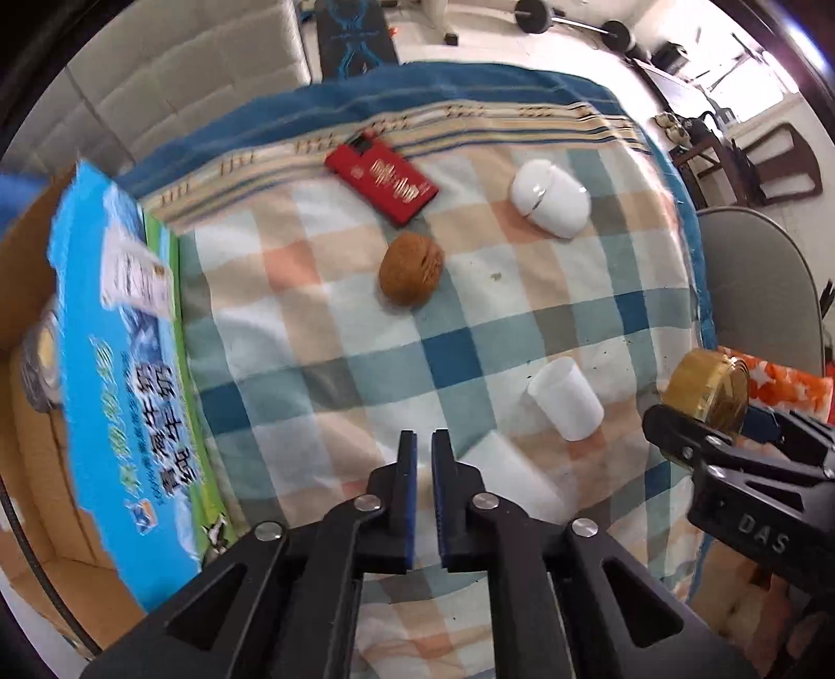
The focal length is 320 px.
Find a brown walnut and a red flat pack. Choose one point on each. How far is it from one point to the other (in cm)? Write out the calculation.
Brown walnut: pixel (412, 271), depth ≈ 16.4 cm
Red flat pack: pixel (380, 180), depth ≈ 17.7 cm
Offset across the image ≈ 6.9 cm
Depth offset = 17.7 - 16.4 = 1.3 cm
Straight-line distance = sqrt(offset across the image^2 + depth offset^2) = sqrt(6.9^2 + 1.3^2) = 7.0 cm
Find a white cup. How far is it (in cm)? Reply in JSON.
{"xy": [567, 399], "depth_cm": 17.8}
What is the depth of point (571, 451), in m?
0.193
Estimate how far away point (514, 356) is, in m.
0.190
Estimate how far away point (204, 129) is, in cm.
16.0
